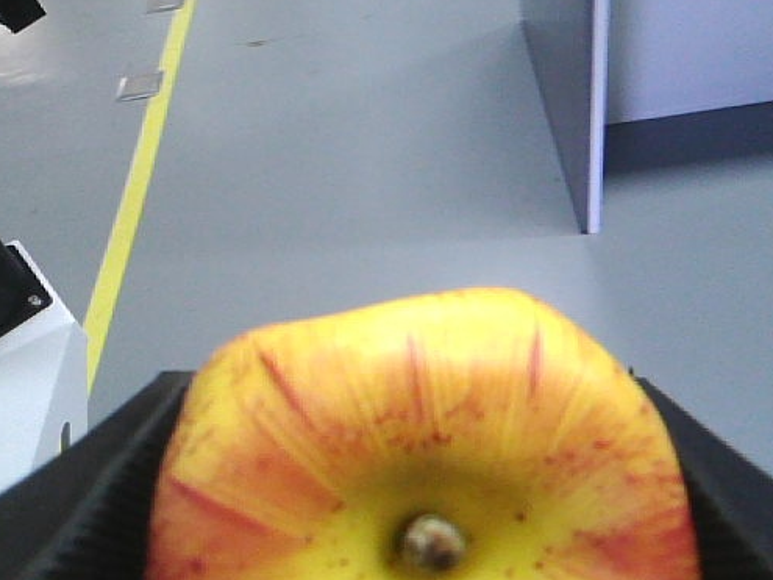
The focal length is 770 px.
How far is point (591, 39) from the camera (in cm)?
122.6
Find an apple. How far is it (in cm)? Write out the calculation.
Pixel: (425, 466)
Opposite edges: (164, 461), (676, 461)
Size in pixels = 676 - 164 = 512 px
True size: about 5.9 cm
Distance from the camera = focal length * true size / size in pixels = 770 * 5.9 / 512 = 8.9 cm
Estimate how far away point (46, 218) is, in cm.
183.2
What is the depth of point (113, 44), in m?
2.330
